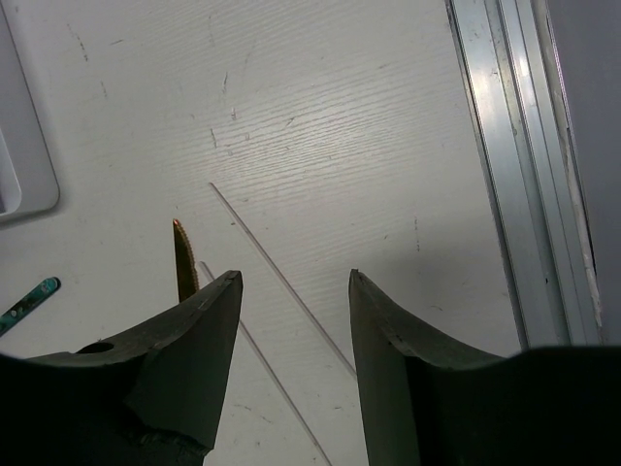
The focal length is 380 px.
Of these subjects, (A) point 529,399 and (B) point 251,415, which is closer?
(A) point 529,399

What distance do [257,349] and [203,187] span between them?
5.59 inches

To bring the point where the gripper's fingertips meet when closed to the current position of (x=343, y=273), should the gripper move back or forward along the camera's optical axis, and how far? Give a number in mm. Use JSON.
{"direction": "forward", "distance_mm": 146}

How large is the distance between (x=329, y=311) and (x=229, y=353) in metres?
0.18

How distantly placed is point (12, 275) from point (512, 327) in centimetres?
44.2

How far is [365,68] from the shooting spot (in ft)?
0.89

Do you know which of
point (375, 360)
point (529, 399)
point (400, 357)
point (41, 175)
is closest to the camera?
point (529, 399)

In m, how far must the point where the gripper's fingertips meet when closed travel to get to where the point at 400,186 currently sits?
0.16

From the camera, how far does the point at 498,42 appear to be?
0.854 ft

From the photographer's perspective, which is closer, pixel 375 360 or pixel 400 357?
pixel 400 357

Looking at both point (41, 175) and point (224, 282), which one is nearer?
point (224, 282)

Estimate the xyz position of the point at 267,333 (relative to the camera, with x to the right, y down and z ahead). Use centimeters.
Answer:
(-3.6, 7.9, 31.6)

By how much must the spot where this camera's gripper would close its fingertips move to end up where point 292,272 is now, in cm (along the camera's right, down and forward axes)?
(-0.8, 1.0, 15.4)

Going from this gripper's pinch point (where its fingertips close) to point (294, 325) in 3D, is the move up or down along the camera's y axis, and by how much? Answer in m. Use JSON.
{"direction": "down", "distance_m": 0.054}

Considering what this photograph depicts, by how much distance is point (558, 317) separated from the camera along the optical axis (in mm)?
284

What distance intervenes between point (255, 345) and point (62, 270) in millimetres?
194

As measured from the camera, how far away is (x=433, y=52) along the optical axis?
10.23 inches

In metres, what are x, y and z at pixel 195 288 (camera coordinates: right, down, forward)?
(-0.097, 0.042, 0.320)

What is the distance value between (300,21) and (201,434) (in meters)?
0.27

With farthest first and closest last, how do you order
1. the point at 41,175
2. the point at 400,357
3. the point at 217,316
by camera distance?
the point at 41,175 → the point at 217,316 → the point at 400,357

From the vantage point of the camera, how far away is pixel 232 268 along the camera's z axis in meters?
0.31

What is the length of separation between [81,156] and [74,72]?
69 millimetres

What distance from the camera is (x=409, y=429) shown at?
0.06 m

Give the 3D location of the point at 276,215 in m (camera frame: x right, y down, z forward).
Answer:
(-0.027, -0.019, 0.299)

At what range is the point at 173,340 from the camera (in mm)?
81

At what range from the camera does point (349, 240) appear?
0.954ft

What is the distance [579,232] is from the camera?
0.28 metres
